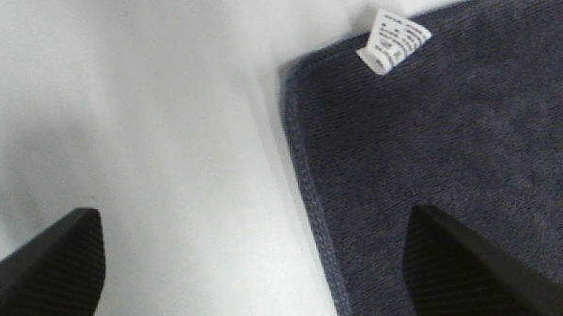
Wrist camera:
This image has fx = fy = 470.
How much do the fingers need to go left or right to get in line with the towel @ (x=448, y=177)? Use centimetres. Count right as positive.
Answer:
+8.3
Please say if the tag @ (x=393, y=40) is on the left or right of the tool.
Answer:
right
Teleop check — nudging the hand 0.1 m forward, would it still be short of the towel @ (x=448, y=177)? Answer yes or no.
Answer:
no
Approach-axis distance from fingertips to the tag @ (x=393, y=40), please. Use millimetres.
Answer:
73
